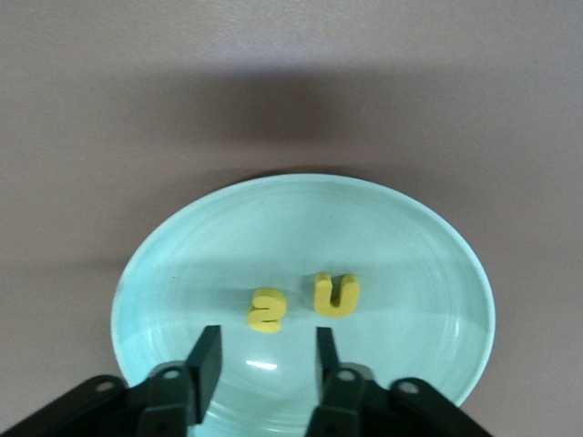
[request] Before grasping the blue plate at (274, 231), what lateral and vertical alignment move is needed (cm)?
[reply] 0.1 cm to the right, then 5.2 cm up
[request] How far ahead of the fingertips is the blue plate at (274, 231), measured along the gripper's pointing direction (cm)?
[reply] 2.2 cm
